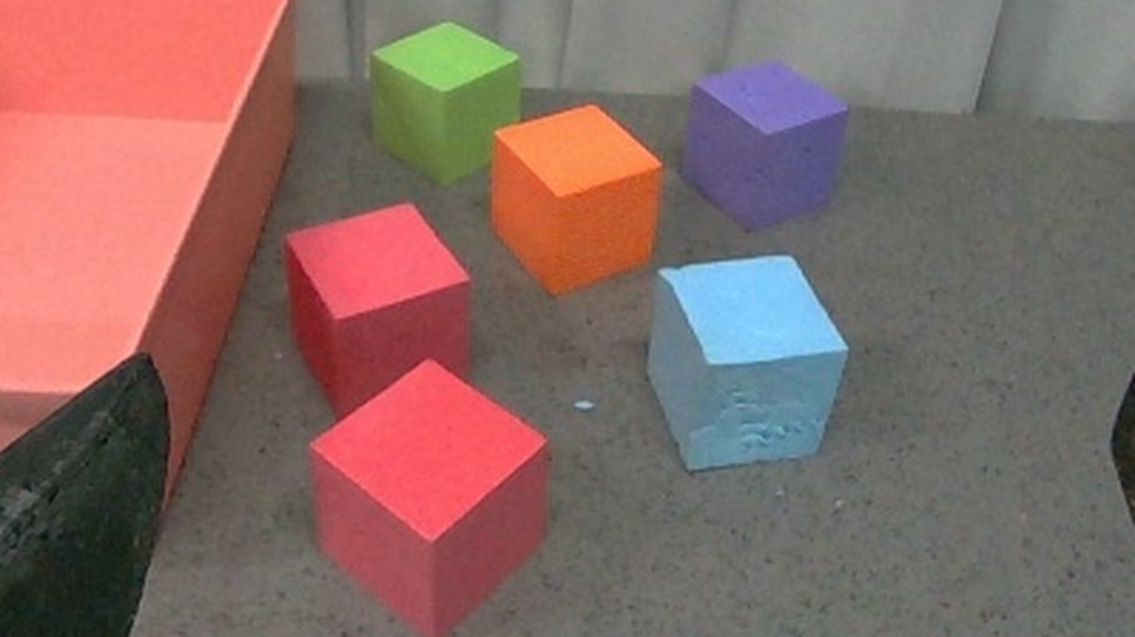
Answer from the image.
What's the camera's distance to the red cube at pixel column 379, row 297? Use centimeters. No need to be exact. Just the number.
45
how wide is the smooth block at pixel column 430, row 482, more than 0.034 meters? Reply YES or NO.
YES
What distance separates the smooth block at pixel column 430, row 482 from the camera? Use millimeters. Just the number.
376
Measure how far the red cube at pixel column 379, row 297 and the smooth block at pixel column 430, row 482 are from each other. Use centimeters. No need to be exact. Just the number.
10
